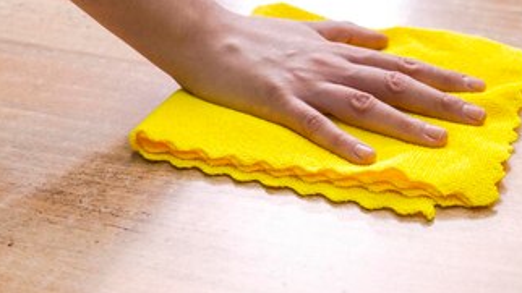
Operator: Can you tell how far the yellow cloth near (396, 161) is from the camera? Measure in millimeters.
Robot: about 971 mm
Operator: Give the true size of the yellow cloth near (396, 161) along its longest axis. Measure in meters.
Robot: about 0.210 m
